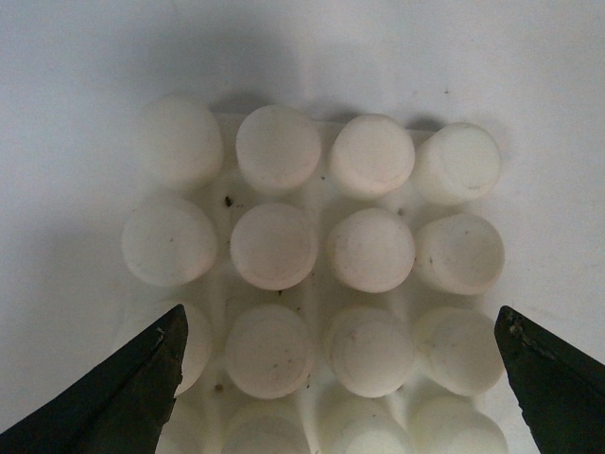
**Check if point (482, 269) is closer to camera than point (464, 47).
A: No
B: Yes**
B

**Ranking point (532, 149) and point (401, 343) by distance from the camera, which comes out farther?
A: point (401, 343)
B: point (532, 149)**
B

**Give me the depth of point (302, 411).
A: 123 mm
B: 182 mm
C: 269 mm
D: 84 mm**
A

**What distance is there between point (302, 411) and point (482, 269)?
A: 48 mm
B: 186 mm
C: 119 mm
D: 76 mm**
D

